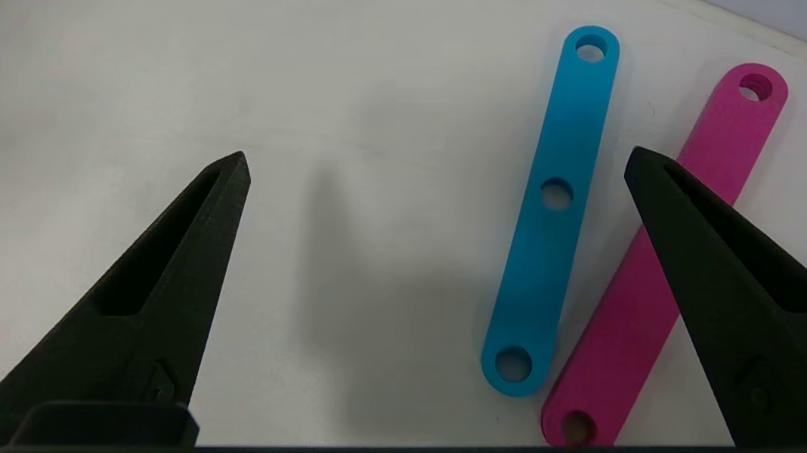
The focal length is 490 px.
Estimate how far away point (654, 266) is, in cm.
13.6
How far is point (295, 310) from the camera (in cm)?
15.6
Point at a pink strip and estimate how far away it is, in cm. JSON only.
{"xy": [605, 372], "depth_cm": 13.0}
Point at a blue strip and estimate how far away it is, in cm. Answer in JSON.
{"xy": [521, 334], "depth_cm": 13.6}
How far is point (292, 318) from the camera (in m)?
0.155
